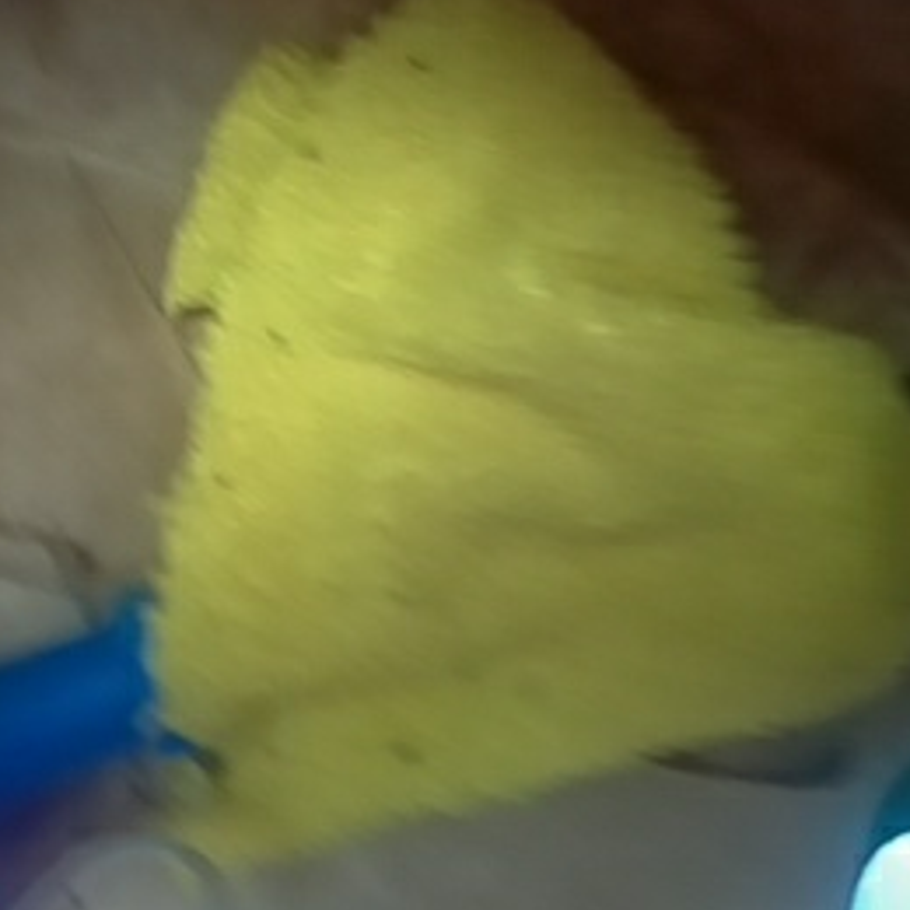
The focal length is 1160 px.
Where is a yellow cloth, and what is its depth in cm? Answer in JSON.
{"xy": [512, 456], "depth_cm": 10.2}
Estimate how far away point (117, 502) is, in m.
0.130
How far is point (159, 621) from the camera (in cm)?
11.0
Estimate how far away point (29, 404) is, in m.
0.131
